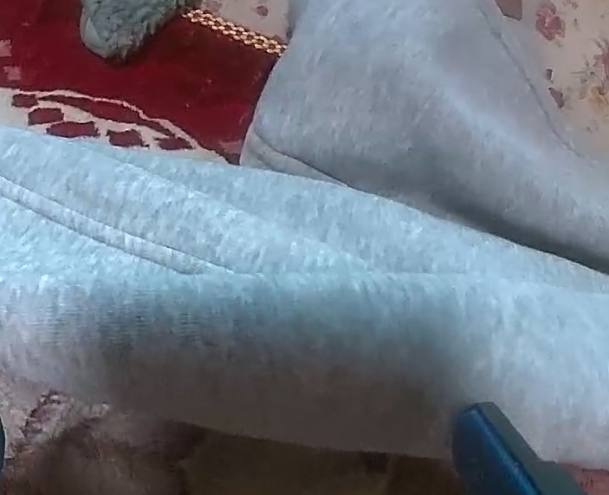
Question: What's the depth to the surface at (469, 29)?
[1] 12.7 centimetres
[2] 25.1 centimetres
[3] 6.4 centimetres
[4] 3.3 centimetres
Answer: [2] 25.1 centimetres

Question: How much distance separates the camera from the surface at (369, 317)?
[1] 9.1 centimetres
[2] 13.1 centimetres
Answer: [2] 13.1 centimetres

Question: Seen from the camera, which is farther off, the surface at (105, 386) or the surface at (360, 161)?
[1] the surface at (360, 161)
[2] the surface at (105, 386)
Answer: [1] the surface at (360, 161)

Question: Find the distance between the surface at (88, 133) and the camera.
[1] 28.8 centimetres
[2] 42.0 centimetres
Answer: [1] 28.8 centimetres

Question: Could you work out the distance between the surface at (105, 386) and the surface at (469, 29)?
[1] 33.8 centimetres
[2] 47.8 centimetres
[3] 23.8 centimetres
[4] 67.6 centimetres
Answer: [3] 23.8 centimetres

